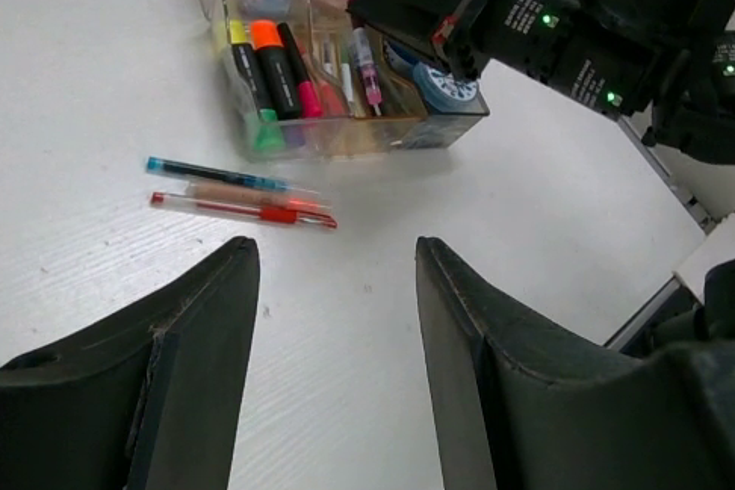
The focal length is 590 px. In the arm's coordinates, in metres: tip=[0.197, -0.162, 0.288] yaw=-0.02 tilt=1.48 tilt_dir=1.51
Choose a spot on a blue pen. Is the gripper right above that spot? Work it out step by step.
Blue pen: at (167, 167)
Spot straight below the gripper: (164, 441)
Error right in the picture: about -0.031 m
Error up in the picture: about 0.196 m
Picture right, in the arm's axes = (cos(yaw), sin(yaw)) = (cos(-0.02), sin(-0.02)) = (1.000, -0.020)
Picture up, in the arm's axes = (-sin(yaw), cos(yaw)) = (0.020, 1.000)
Move = error right * picture right + error up * picture up = -0.031 * (1.000, -0.020) + 0.196 * (0.020, 1.000) = (-0.027, 0.197) m
New position = tip + move = (0.197, -0.162) + (-0.027, 0.197) = (0.170, 0.035) m
Distance to move = sqrt((-0.027)^2 + 0.197^2) = 0.199 m
Lined up (within 0.02 m)? 0.199 >= 0.02, so no
